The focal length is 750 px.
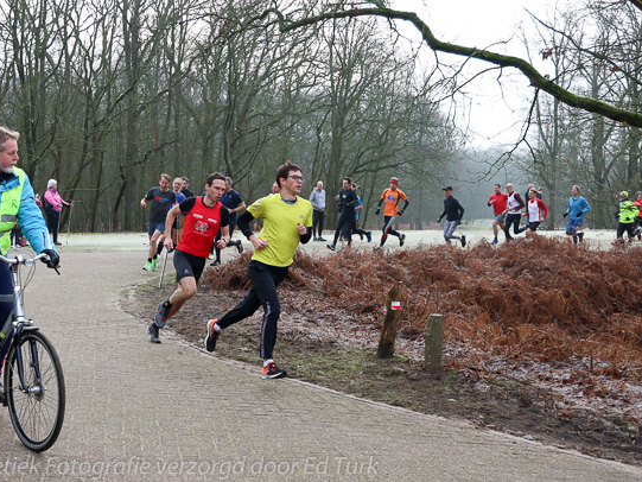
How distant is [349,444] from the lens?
15.6 feet

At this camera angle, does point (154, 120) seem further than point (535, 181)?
Yes

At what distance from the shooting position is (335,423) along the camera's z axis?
525cm

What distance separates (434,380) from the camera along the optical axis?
267 inches

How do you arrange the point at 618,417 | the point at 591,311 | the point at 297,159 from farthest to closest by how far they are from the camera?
1. the point at 297,159
2. the point at 591,311
3. the point at 618,417

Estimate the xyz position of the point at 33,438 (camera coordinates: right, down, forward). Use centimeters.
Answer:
(-162, 112, 414)

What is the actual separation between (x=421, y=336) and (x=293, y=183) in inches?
127

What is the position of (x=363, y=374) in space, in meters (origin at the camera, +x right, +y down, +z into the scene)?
(0.40, 1.25, 7.01)

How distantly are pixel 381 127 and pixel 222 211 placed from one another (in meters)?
34.5

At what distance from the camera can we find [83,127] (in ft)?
119

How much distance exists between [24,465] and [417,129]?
55.6 feet

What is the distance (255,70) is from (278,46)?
3840mm

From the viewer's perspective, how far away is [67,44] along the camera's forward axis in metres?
33.8

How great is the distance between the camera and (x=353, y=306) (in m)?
11.3

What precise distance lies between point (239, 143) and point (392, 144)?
850 centimetres

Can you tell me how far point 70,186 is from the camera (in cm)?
3684

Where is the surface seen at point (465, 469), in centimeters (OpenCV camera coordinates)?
(85, 135, 445)

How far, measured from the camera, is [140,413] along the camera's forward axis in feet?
16.7

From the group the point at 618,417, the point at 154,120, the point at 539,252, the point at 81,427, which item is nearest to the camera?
the point at 81,427

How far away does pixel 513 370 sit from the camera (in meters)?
7.21

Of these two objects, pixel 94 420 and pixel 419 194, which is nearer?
pixel 94 420

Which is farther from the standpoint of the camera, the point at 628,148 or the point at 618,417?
the point at 628,148

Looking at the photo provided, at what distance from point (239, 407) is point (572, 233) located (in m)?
19.2
